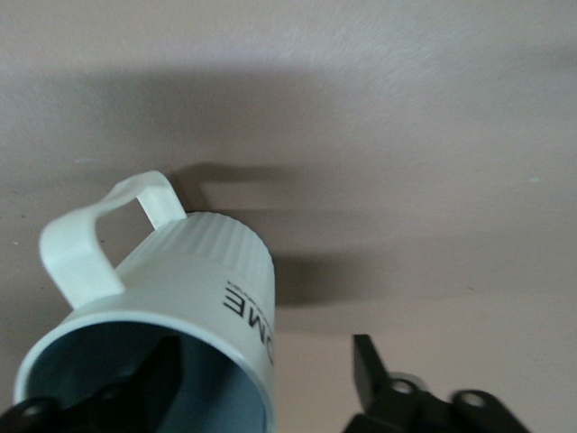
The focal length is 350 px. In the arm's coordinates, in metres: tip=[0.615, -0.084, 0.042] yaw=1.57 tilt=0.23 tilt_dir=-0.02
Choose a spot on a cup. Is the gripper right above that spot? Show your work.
Cup: at (208, 270)
Going straight down, the gripper lands at: (267, 344)
Gap right in the picture ~ -0.020 m
Gap up in the picture ~ 0.048 m
Picture right, in the arm's axes = (cos(yaw), sin(yaw)) = (cos(1.57), sin(1.57)) = (0.001, 1.000)
Picture up, in the arm's axes = (-sin(yaw), cos(yaw)) = (-1.000, 0.001)
Move = gap right * picture right + gap up * picture up = -0.020 * (0.001, 1.000) + 0.048 * (-1.000, 0.001) = (-0.048, -0.020) m
New position = tip + move = (0.615, -0.084) + (-0.048, -0.020) = (0.567, -0.104) m
Distance to move = sqrt((-0.048)**2 + (-0.020)**2) = 0.052 m
Lined up (within 0.02 m)? 0.052 >= 0.02, so no
